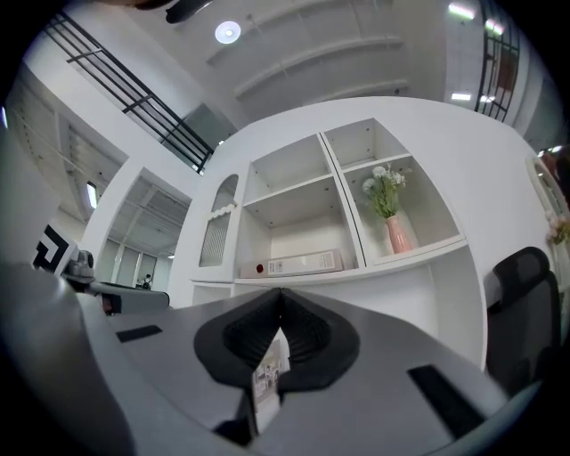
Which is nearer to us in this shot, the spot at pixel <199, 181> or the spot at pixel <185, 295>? the spot at pixel <185, 295>
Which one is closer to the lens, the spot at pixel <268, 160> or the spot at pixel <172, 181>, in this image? the spot at pixel <268, 160>
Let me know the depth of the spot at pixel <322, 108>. 1.21 m
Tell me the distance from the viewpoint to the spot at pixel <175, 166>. 1.59 m
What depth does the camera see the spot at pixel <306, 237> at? 0.66 m
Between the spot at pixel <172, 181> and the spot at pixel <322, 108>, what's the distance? 2.16 m
